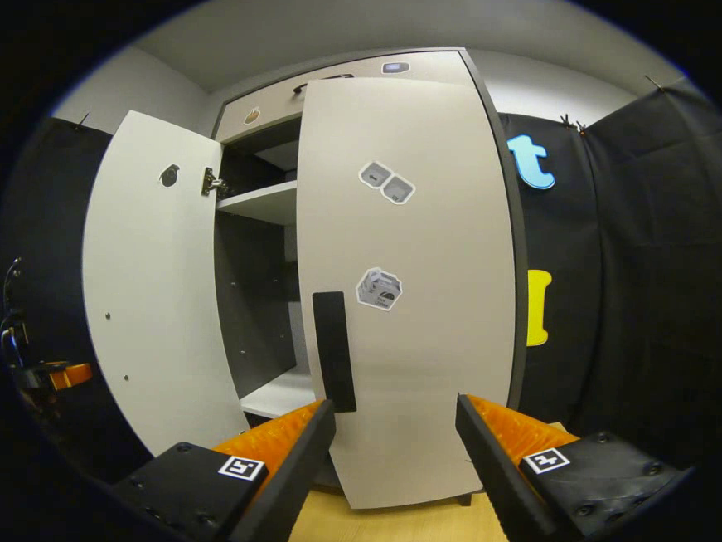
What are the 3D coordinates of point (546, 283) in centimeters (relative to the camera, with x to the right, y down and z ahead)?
(68.8, 4.6, 81.5)

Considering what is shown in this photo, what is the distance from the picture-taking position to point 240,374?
466 mm

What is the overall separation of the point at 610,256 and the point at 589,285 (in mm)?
170

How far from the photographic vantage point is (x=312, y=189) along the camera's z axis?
0.363 metres

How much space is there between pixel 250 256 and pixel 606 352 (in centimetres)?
129.4

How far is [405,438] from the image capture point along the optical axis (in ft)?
1.067

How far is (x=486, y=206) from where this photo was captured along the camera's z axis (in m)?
0.294

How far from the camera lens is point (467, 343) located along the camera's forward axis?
30.2 centimetres

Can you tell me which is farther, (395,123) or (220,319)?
(220,319)

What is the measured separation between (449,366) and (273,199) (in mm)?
420

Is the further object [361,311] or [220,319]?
[220,319]

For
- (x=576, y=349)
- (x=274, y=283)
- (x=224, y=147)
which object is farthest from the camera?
(x=576, y=349)

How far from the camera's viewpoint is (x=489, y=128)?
289 millimetres

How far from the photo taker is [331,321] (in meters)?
0.322

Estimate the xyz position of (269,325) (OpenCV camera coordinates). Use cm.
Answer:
(-22.2, 14.6, 60.3)

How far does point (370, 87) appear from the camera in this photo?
34.1cm

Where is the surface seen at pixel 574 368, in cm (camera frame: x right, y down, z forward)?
(88.8, 46.1, 77.4)

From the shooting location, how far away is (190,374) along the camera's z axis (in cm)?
33.6

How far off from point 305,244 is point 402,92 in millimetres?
309

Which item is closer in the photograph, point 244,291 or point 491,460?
point 491,460

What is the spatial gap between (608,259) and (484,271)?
3.044 feet

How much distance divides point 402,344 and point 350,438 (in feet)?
0.694

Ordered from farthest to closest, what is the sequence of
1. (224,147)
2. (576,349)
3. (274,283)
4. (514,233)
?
(576,349), (274,283), (224,147), (514,233)
